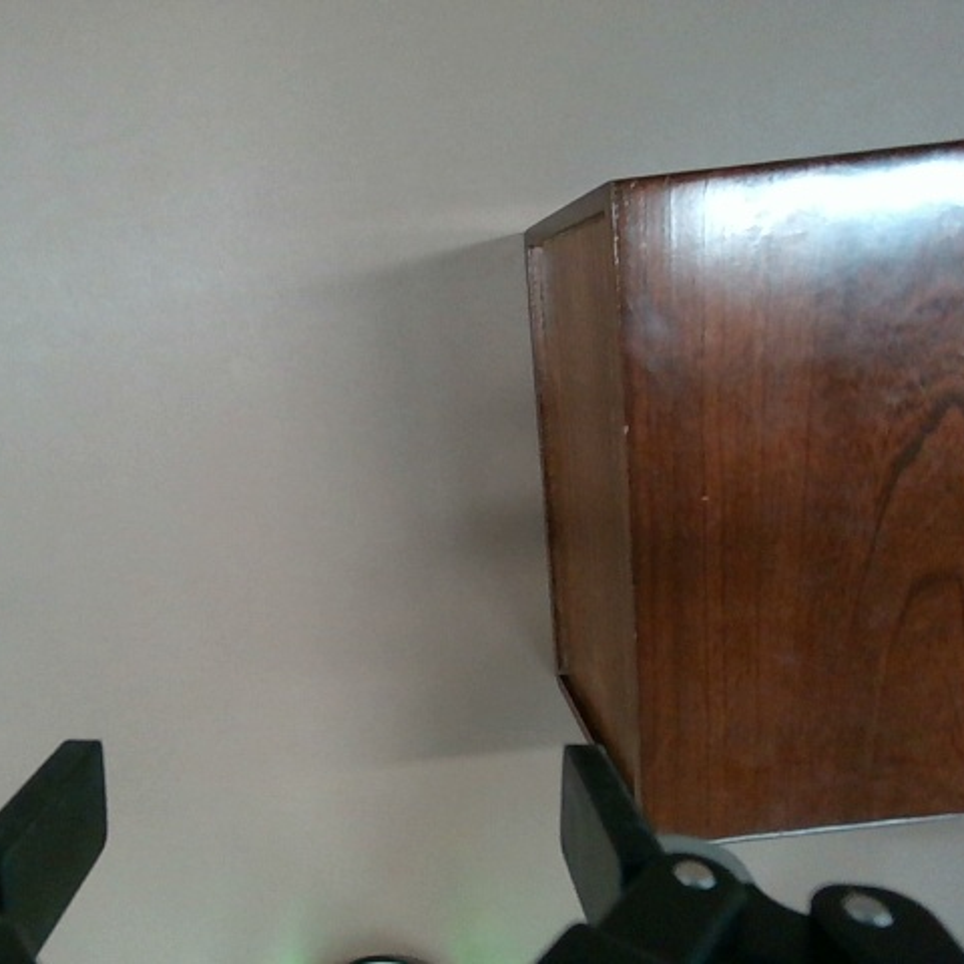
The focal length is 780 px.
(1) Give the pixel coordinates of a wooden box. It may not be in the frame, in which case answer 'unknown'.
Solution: (798, 485)
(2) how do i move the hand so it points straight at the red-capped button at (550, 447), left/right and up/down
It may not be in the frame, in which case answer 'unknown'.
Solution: unknown
